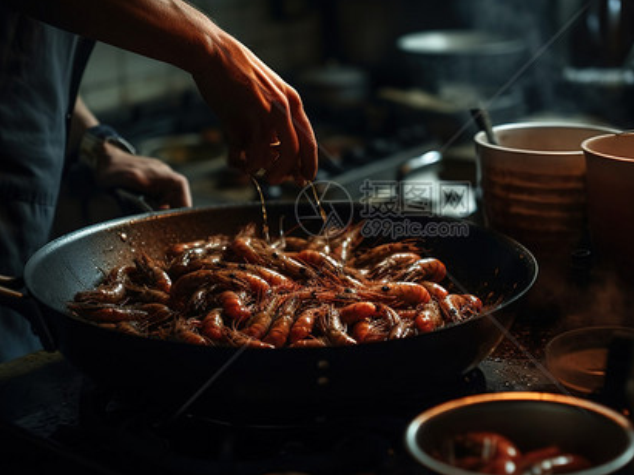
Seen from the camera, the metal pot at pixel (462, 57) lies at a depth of 229.8 centimeters.
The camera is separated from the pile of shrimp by 117.3 centimeters.
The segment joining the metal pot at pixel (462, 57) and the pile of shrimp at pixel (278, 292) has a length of 118.9 centimeters.
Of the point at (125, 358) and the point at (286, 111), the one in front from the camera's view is the point at (125, 358).
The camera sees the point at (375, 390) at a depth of 98.3 centimeters.
